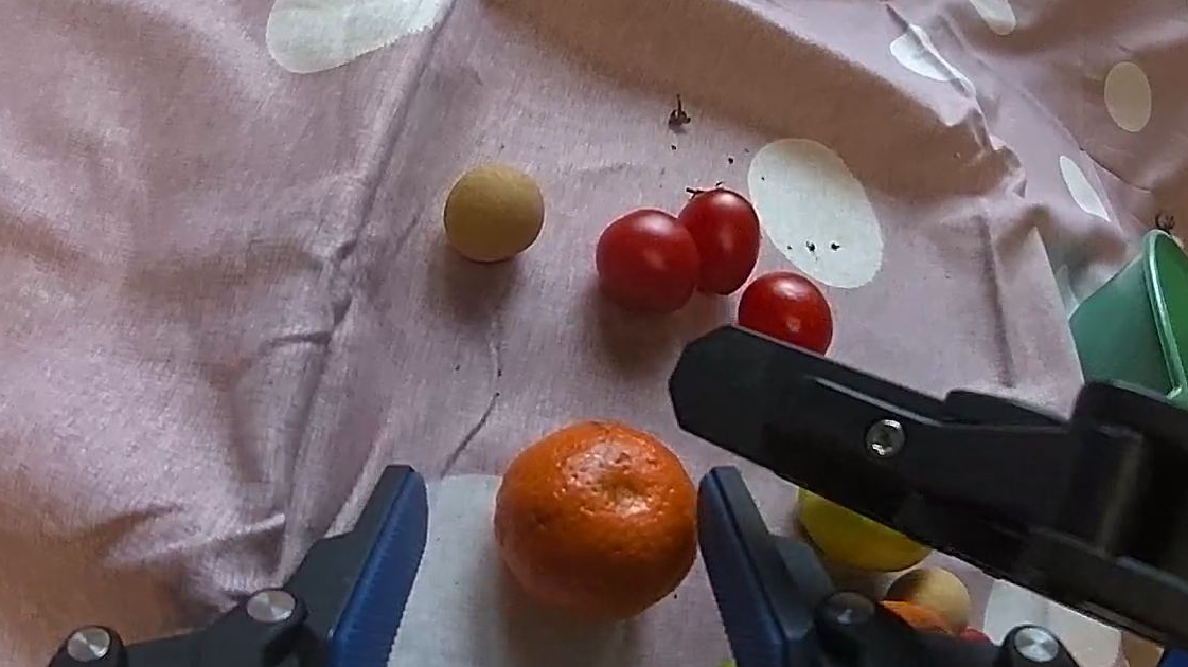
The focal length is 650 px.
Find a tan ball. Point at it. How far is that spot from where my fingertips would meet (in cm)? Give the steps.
Where the fingertips would meet: pixel (570, 487), depth ≈ 13.1 cm
Tan ball: pixel (492, 212), depth ≈ 16.1 cm
Ahead = object depth − fingertip depth = 16.1 − 13.1 = 3.0 cm
Right of the fingertips ≈ -2.0 cm
Down from the fingertips ≈ -6.1 cm
Straight-line distance = √(ahead² + right² + down²) = √(3.0² + (-2.0)² + (-6.1)²) = 7.1 cm
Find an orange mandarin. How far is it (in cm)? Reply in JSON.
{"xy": [596, 519], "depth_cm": 11.7}
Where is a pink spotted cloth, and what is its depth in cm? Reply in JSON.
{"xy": [125, 218], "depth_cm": 14.1}
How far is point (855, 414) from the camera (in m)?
0.077
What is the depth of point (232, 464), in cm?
10.3
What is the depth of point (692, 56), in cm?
23.5
